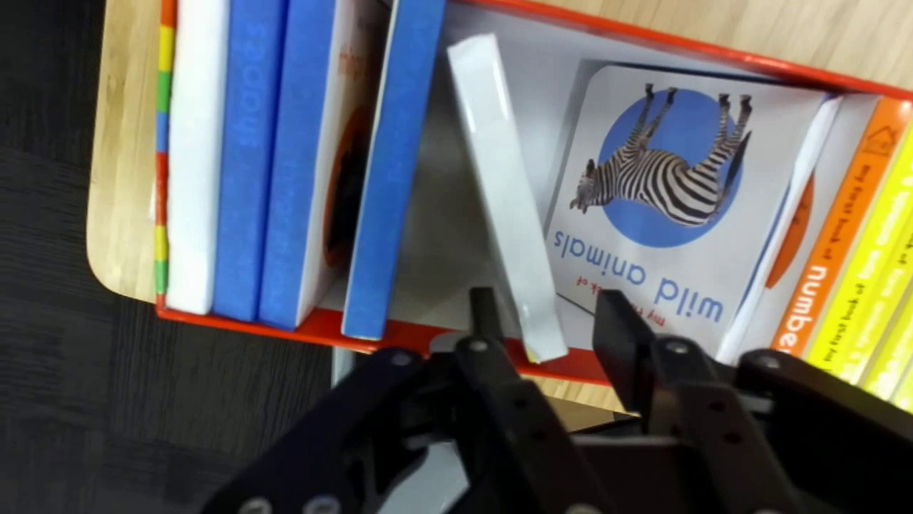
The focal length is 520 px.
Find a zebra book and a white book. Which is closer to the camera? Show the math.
Zebra book: at (670, 208), depth ≈ 19.2 cm
White book: at (483, 97), depth ≈ 13.9 cm
Depths: 13.9 < 19.2
Closer: white book
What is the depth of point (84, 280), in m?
1.075
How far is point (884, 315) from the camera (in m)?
0.172
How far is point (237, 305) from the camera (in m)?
0.151
